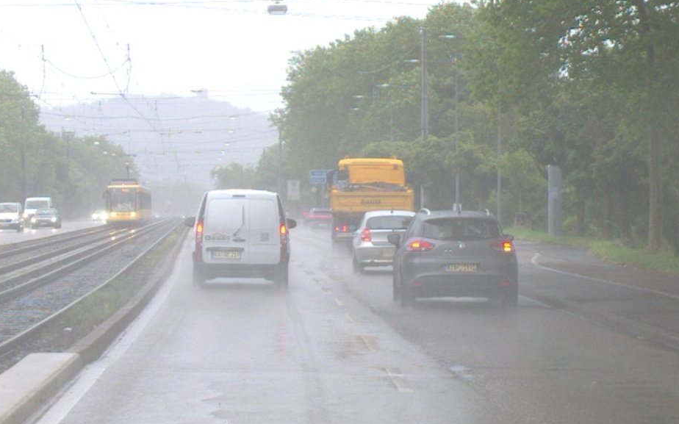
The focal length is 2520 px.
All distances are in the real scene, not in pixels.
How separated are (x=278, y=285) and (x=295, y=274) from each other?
367 millimetres

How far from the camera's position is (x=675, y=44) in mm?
51948

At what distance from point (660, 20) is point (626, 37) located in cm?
285

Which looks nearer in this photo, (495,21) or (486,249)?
(486,249)

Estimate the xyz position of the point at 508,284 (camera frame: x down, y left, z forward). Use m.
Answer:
(1.02, -2.41, 35.82)

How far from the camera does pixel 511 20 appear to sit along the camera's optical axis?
53.0 meters

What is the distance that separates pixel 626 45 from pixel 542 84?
6761 mm

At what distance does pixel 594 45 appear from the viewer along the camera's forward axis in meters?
55.5

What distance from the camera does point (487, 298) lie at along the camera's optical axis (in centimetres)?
3630

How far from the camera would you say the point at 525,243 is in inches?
1412

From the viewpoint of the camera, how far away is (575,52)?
2109 inches

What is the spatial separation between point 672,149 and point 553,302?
46.6 ft

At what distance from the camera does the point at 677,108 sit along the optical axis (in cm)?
5119

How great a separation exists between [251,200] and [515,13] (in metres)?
10.8

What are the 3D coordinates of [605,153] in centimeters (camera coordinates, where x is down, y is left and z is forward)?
(-180, -821, 7773)

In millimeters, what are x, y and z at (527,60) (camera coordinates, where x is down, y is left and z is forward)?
(-3176, -3968, 53150)

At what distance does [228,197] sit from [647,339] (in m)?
16.8

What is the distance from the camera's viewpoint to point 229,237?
146 feet

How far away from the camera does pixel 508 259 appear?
118 ft
